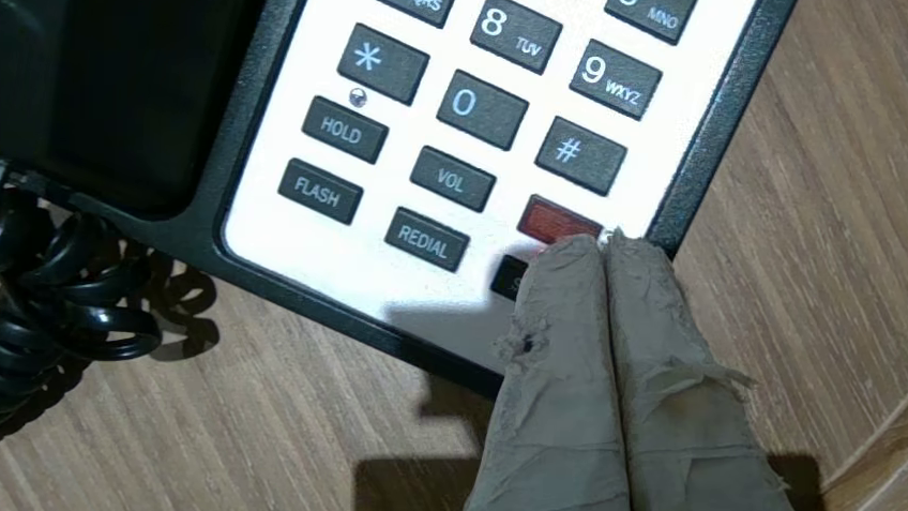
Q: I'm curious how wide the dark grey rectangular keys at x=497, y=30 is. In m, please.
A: 0.010 meters
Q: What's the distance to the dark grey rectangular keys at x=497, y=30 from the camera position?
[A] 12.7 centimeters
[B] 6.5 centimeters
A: [A] 12.7 centimeters
